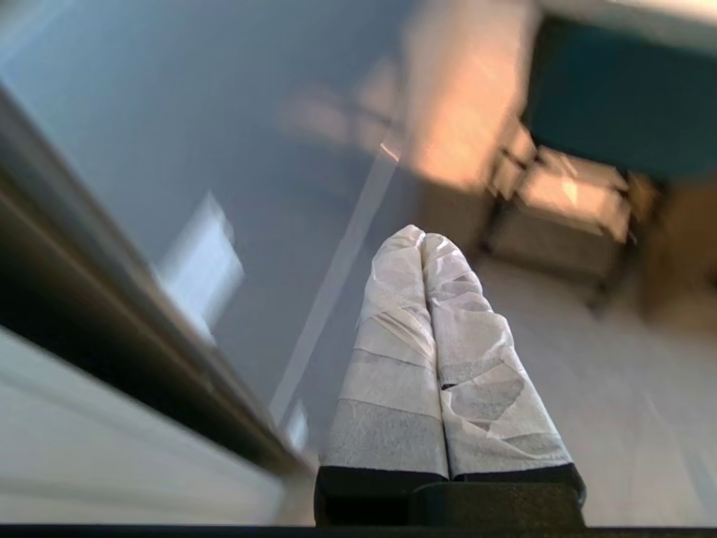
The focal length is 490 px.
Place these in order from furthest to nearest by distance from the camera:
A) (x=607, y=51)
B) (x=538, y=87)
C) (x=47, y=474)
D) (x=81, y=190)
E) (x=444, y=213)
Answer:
1. (x=444, y=213)
2. (x=538, y=87)
3. (x=607, y=51)
4. (x=47, y=474)
5. (x=81, y=190)

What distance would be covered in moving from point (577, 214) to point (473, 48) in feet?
2.727

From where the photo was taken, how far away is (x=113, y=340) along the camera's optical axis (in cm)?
34.2

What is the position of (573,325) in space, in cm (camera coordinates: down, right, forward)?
(15.3, 58.6, 132.5)

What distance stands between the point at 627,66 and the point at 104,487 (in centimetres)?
84.7

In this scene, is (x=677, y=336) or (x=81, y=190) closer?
(x=81, y=190)

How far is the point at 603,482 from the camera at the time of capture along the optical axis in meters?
1.138

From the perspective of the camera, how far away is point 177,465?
0.485 metres

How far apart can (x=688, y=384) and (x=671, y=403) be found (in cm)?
7.4

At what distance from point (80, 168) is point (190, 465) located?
369 mm

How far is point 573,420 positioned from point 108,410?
3.755 feet

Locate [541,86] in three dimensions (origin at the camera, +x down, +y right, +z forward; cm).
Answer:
(-31.5, 31.5, 83.9)

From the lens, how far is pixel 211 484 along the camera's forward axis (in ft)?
1.894

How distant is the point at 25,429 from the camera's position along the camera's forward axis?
0.951 feet

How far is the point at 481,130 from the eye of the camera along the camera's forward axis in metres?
1.700

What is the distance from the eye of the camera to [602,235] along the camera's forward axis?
1459mm

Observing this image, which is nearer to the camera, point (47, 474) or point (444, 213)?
point (47, 474)

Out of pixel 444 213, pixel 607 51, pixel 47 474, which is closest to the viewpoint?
pixel 47 474

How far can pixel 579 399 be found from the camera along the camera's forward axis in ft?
4.041

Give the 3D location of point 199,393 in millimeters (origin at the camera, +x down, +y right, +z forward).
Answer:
(112, -144, 452)

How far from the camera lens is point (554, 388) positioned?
4.090 ft

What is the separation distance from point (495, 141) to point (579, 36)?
96.5 cm

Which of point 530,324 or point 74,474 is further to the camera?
point 530,324
